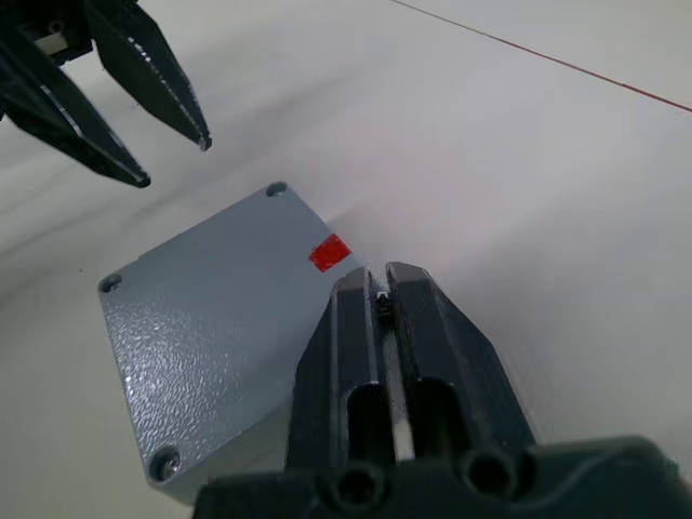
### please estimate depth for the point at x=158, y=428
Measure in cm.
about 10 cm

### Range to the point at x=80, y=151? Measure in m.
about 0.12 m

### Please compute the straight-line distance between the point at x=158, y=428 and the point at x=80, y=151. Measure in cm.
about 8 cm

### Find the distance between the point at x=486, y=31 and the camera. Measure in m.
about 0.31 m

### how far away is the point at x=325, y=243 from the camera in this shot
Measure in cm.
about 13 cm

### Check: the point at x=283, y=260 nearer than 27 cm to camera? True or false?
true

